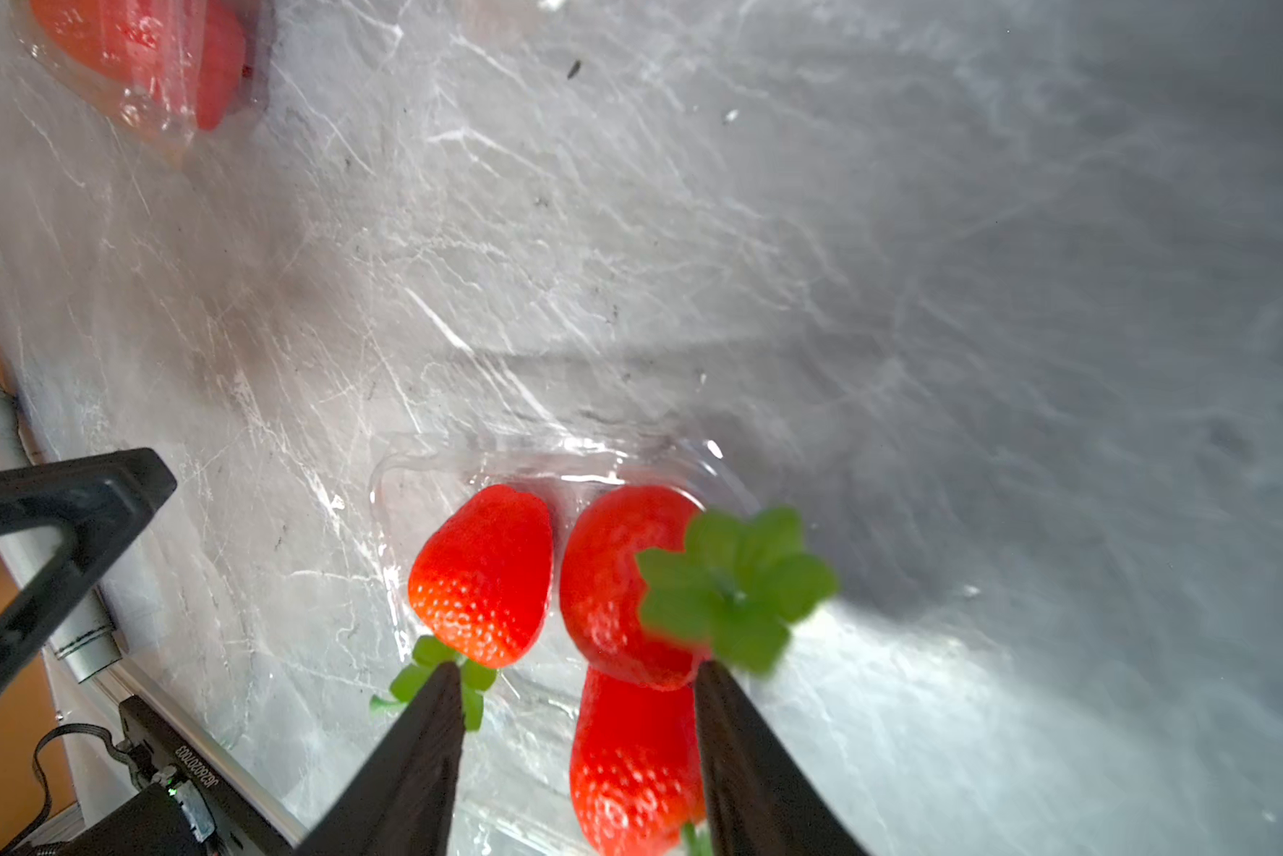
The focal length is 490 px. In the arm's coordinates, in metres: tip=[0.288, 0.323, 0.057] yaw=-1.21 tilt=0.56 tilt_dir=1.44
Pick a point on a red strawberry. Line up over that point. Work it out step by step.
Red strawberry: pixel (634, 760)
Spot straight below the gripper: (612, 649)
Gap right in the picture ≈ 0.006 m
Gap up in the picture ≈ -0.025 m
Picture right, in the arm's axes = (cos(yaw), sin(yaw)) = (cos(-1.21), sin(-1.21)) = (0.353, -0.936)
Picture up, in the arm's axes = (-sin(yaw), cos(yaw)) = (0.936, 0.353)
Move = gap right × picture right + gap up × picture up = 0.006 × (0.353, -0.936) + (-0.025) × (0.936, 0.353) = (-0.021, -0.014) m
Goal = tip + move = (0.288, 0.323) + (-0.021, -0.014) = (0.267, 0.309) m
Distance to move = √((-0.021)² + (-0.014)²) = 0.025 m
Lined up to begin with (within 0.02 m)? 0.025 ≥ 0.02, so no
